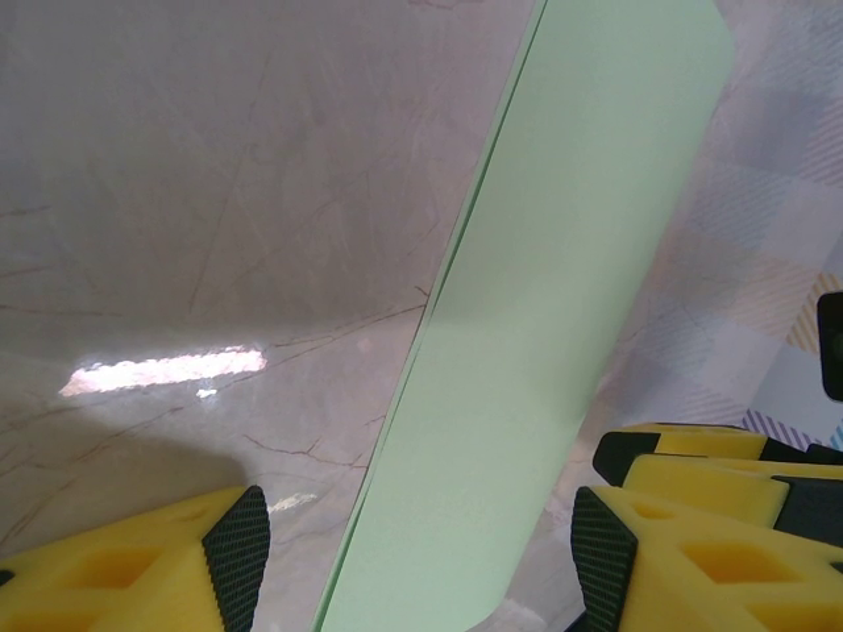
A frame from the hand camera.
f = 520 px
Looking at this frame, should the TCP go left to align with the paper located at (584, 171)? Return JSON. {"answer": false}
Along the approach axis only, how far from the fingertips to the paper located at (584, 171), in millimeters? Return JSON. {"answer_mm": 63}
